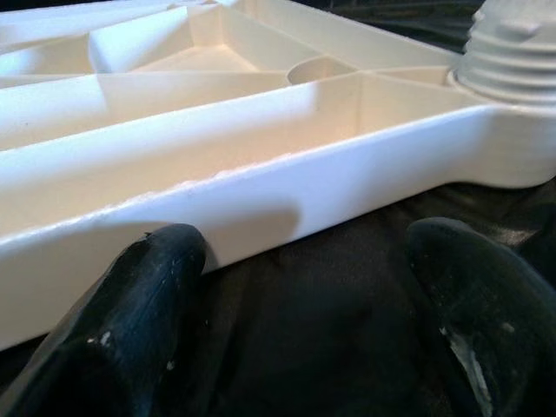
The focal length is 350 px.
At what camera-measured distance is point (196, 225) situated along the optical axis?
98 millimetres

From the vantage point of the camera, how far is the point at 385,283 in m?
0.111

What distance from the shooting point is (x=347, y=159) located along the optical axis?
106 mm

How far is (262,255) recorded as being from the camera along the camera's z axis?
0.405 ft

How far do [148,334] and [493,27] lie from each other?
139 millimetres

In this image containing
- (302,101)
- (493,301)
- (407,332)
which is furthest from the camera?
(302,101)

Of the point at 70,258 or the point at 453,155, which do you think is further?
the point at 453,155

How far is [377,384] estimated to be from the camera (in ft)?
0.289

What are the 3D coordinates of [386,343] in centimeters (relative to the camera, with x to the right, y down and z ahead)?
(3.0, 3.8, 9.6)

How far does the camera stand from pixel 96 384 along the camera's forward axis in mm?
56

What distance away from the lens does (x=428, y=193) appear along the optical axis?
0.141 m

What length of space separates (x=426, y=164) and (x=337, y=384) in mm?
80

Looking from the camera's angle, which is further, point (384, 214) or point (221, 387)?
point (384, 214)

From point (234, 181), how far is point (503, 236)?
97mm

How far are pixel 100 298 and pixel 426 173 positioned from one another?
0.113m

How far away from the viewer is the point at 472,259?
7.3cm

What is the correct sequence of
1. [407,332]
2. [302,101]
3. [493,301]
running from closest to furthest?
1. [493,301]
2. [407,332]
3. [302,101]

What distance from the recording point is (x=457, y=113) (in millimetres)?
116

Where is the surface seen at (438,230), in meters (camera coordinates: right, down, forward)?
(0.039, 0.007, 0.085)

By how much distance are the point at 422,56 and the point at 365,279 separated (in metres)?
0.119

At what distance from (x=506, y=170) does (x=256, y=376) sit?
0.384ft

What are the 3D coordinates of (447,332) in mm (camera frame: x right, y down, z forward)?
(38, 29, 79)

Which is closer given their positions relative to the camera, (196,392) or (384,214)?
(196,392)
